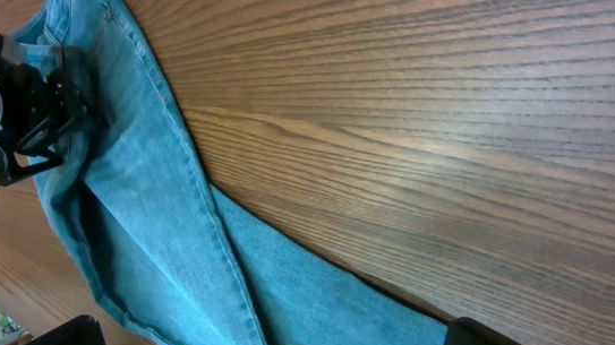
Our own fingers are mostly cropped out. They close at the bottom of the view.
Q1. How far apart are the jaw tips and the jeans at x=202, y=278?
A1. About 31 cm from the jeans at x=202, y=278.

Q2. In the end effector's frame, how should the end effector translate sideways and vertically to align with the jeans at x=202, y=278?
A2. Go 8 cm left and 17 cm down.

